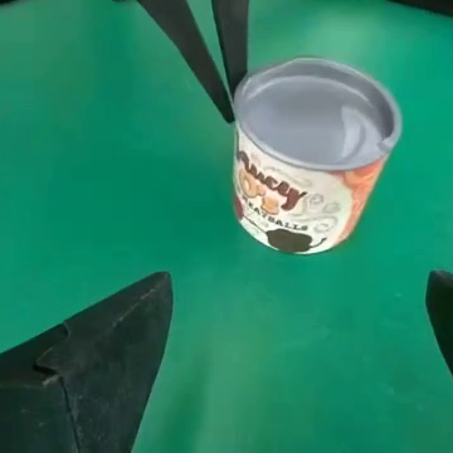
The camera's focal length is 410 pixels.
The end effector reaches the can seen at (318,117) with its fingertips after moving 0.008 metres right, 0.039 metres up and 0.064 metres forward.
